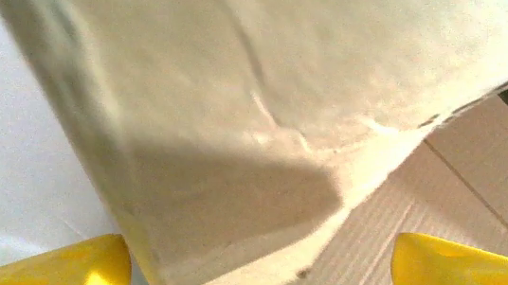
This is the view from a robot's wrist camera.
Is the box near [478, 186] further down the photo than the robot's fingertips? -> no
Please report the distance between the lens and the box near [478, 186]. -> about 8.4 inches
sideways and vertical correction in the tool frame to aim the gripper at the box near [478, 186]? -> 5.0 inches to the right, 2.2 inches down
